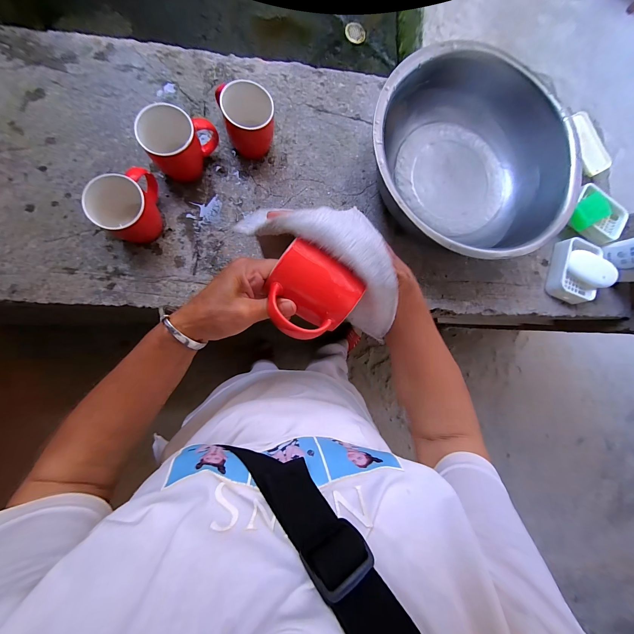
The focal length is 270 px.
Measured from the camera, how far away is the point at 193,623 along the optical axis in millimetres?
129

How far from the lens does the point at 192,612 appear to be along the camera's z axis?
13.2cm

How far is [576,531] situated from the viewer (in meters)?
1.218

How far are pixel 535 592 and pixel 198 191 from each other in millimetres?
610

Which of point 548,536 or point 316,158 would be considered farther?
point 548,536

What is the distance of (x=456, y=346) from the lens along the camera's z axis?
1.190m

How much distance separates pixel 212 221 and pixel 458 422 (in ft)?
1.574

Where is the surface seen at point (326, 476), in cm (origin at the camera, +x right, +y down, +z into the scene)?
(0.7, 11.9, 20.3)

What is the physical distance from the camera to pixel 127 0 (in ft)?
4.291

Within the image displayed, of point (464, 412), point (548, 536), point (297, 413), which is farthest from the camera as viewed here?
point (548, 536)

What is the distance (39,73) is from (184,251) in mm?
393

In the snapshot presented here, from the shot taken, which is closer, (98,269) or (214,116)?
(98,269)

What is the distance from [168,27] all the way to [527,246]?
1.936 metres

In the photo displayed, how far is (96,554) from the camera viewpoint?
0.494 ft

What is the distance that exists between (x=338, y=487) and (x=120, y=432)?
0.704ft

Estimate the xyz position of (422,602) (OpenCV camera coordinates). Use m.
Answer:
(0.058, 0.157, 0.150)

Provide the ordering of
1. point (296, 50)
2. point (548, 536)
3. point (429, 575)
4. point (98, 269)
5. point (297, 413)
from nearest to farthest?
point (429, 575)
point (297, 413)
point (98, 269)
point (548, 536)
point (296, 50)

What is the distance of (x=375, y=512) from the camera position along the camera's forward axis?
0.182 meters

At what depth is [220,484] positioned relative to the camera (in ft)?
0.566

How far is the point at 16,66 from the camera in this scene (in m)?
0.463

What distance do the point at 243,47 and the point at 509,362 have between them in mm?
2055

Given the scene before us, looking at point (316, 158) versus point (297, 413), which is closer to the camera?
point (297, 413)

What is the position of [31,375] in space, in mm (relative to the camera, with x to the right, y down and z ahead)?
(-1312, 270, 1249)
